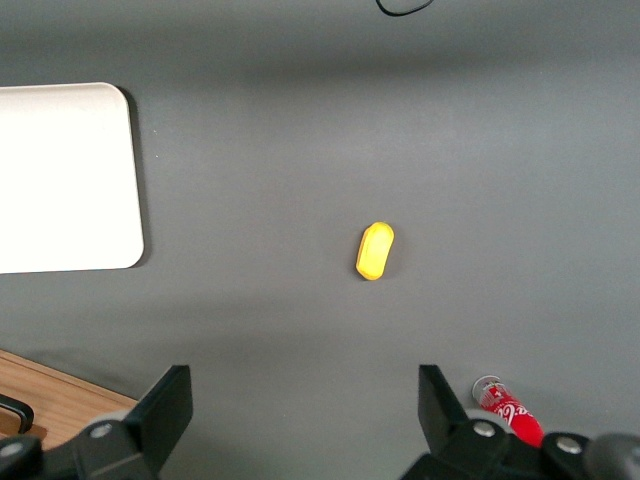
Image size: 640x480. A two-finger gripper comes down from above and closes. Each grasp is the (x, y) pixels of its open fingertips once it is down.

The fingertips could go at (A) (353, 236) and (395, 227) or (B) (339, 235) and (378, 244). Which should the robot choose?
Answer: A

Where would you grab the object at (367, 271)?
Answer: [[352, 243], [391, 254]]

